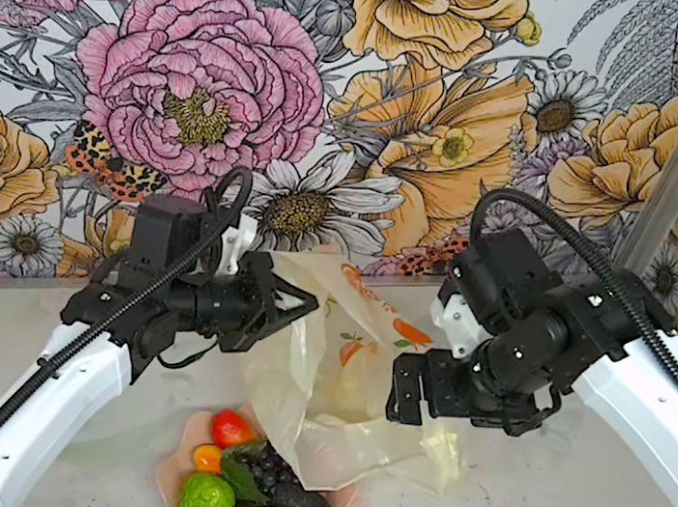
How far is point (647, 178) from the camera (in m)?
1.14
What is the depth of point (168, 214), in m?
0.63
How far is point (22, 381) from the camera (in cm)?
54.0
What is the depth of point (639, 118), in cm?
106.0
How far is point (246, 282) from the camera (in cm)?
72.6
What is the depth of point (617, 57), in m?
0.99
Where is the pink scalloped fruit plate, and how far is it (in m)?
(177, 462), 0.967 m
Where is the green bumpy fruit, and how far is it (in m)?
(207, 502), 0.879 m
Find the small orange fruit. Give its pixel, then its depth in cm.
(207, 460), 94.7 cm
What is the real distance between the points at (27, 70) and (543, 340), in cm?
79.0
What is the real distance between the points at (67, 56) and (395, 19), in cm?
43.5
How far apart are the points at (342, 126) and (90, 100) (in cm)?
36.2
